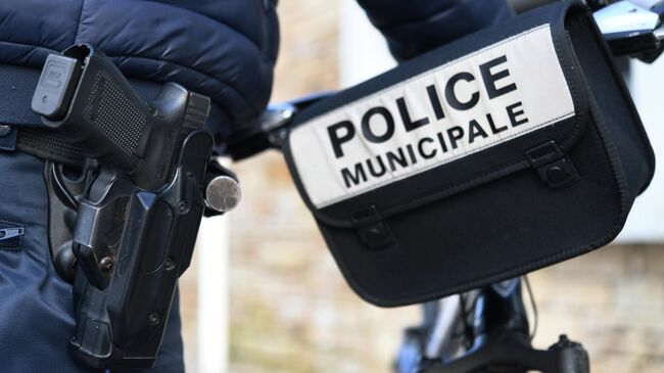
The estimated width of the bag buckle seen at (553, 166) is 2.6 centimeters.
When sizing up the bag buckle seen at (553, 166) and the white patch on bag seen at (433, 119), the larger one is the white patch on bag.
